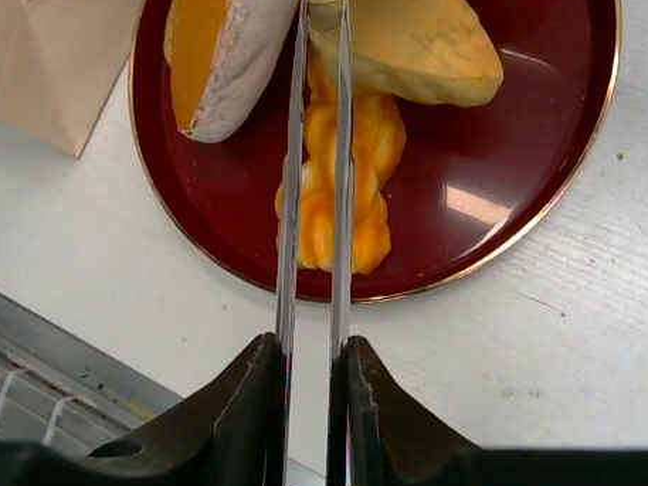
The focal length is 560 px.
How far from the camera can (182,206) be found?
1.239 feet

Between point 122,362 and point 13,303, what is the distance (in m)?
0.11

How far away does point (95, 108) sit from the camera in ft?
1.38

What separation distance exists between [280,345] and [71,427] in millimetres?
335

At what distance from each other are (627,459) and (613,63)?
319 mm

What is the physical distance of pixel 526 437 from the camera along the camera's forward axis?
12.33 inches

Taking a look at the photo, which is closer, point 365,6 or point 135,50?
point 365,6

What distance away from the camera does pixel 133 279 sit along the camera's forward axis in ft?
1.31

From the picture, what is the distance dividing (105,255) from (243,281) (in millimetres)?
111

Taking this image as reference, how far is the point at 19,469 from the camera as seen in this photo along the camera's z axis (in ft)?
0.12

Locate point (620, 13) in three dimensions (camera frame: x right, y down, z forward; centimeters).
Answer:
(15.8, -12.2, 30.1)

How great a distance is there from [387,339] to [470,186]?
0.347ft

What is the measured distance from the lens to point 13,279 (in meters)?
0.43

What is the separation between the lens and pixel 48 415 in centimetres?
41.2

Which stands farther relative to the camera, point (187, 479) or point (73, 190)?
point (73, 190)

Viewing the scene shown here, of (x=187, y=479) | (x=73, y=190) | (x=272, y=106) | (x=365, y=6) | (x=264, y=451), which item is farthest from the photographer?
(x=73, y=190)

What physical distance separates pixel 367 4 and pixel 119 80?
222 mm

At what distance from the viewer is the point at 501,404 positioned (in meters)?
0.32

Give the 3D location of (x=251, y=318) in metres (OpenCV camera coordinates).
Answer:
(-0.048, 0.051, 0.370)

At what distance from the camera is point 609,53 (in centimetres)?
30.6

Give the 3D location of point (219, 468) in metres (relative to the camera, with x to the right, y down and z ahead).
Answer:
(-0.015, 0.032, 0.078)

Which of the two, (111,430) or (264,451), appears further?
(111,430)

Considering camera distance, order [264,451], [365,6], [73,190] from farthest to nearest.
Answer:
[73,190] > [365,6] > [264,451]
